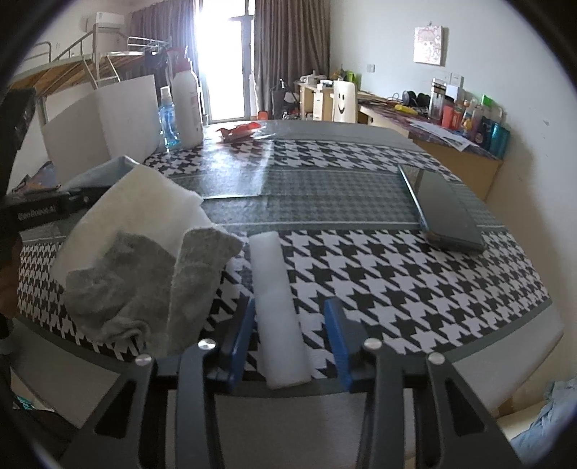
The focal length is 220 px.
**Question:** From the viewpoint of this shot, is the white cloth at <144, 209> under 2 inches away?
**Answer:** nope

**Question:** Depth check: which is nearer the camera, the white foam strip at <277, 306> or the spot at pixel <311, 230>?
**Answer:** white foam strip at <277, 306>

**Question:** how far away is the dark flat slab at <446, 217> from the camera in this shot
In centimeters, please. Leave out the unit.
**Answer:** 18.1

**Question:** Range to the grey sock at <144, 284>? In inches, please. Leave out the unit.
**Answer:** 4.6

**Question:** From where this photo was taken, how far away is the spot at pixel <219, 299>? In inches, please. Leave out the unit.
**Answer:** 5.2

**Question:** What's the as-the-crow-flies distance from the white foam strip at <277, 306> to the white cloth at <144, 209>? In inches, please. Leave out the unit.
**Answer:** 4.5

